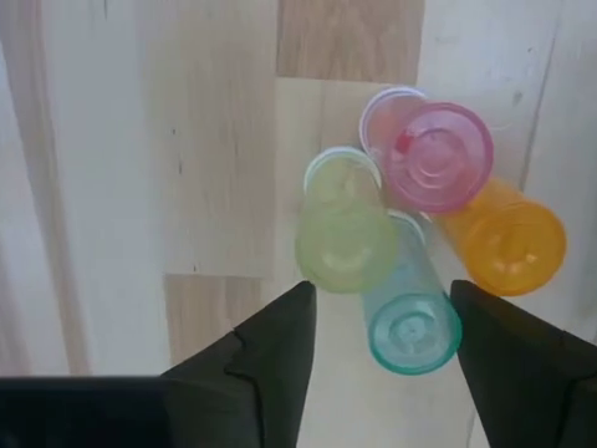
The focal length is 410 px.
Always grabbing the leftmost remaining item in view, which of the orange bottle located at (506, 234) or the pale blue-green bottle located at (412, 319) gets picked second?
the orange bottle
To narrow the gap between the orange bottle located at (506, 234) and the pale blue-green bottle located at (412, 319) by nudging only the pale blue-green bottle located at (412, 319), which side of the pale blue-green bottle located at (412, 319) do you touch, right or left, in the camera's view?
left
